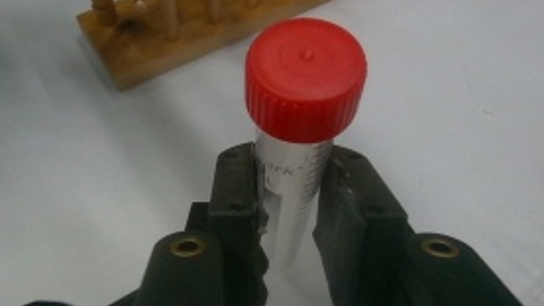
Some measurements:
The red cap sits six centimetres from the camera.
